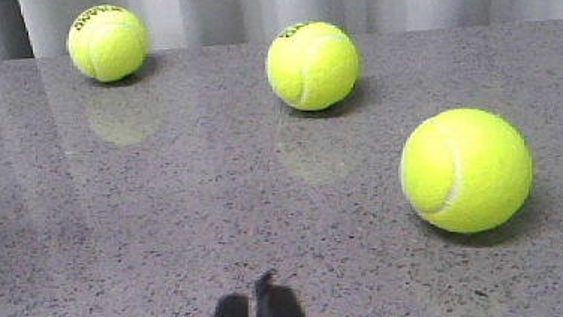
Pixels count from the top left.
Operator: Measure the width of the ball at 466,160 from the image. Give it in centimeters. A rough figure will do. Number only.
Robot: 7
